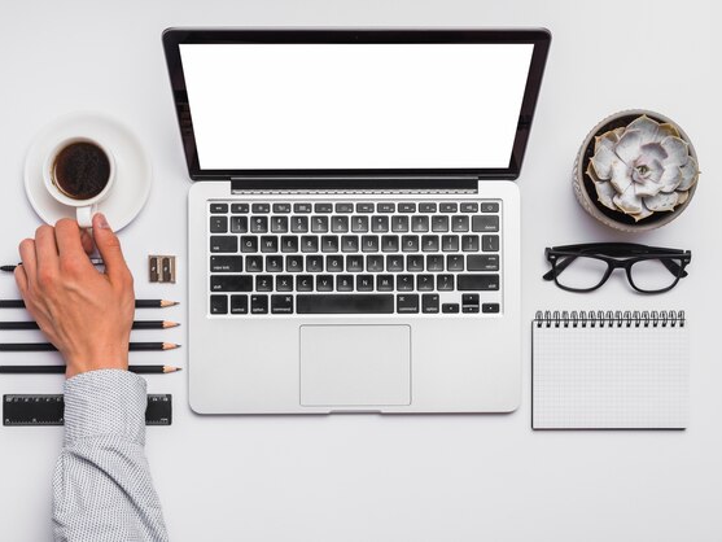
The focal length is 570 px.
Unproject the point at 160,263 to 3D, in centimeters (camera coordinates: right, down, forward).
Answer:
(-28, -1, 80)

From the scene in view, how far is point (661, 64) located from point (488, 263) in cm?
39

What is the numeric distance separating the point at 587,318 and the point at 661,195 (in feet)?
0.63

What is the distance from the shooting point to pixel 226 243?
0.78 meters

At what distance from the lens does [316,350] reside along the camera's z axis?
2.57 ft

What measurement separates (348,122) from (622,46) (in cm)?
42

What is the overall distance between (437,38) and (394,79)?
0.07 meters

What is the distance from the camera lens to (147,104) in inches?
31.7

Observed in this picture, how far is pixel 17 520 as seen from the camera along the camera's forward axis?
803 millimetres

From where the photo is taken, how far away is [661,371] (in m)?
0.81

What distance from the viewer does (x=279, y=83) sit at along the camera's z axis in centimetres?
73

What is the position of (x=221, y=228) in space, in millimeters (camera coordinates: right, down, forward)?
(-192, -58, 780)

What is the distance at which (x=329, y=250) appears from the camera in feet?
2.57

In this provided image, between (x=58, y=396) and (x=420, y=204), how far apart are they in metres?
0.57

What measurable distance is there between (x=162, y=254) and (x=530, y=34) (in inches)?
22.2

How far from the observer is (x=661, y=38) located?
817 mm

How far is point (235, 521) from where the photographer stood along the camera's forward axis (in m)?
0.81

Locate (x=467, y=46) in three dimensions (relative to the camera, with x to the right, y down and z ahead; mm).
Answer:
(131, -278, 702)
